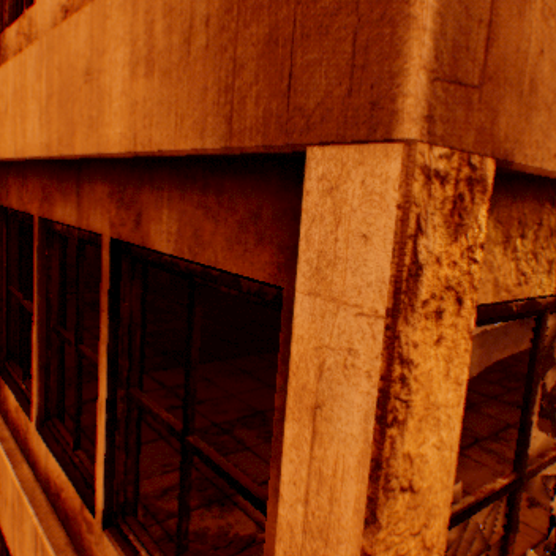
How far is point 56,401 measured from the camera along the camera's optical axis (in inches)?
150

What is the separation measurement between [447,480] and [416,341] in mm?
431

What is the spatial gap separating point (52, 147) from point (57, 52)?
19.2 inches

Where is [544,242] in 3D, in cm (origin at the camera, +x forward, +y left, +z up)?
(163, -88, 12)

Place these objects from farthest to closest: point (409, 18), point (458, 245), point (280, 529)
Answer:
point (280, 529), point (458, 245), point (409, 18)

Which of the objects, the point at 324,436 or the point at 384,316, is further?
the point at 324,436

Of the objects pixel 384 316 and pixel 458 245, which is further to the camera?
pixel 458 245

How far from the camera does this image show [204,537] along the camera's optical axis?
3.41 meters

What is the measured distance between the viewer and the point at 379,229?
3.34ft

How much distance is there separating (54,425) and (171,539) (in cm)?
118

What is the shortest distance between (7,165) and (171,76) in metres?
3.30

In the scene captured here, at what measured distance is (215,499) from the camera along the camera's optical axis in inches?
151

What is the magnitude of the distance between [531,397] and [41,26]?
143 inches

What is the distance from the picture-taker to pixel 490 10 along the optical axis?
1031 mm

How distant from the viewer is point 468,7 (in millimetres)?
984

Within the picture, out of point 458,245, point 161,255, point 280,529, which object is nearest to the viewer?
point 458,245

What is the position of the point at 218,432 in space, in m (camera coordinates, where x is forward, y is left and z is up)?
(4.92, 0.56, -1.48)

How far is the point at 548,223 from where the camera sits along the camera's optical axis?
1627mm

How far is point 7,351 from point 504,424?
520 cm

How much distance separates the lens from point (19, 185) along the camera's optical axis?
4027 millimetres

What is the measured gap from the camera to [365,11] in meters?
1.02

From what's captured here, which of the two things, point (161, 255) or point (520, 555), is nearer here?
point (161, 255)

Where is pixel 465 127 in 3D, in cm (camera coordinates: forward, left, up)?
(104, -40, 32)
